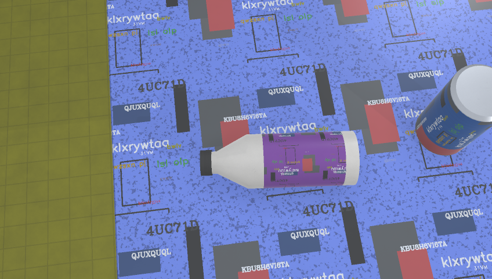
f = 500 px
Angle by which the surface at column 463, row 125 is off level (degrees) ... 90
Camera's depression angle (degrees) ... 70
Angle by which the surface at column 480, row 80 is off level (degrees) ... 0
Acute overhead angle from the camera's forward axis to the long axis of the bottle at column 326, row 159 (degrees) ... 87
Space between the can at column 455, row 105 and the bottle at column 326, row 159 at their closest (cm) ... 8.9
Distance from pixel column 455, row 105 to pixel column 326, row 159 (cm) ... 14.4
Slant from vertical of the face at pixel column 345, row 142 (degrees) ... 73
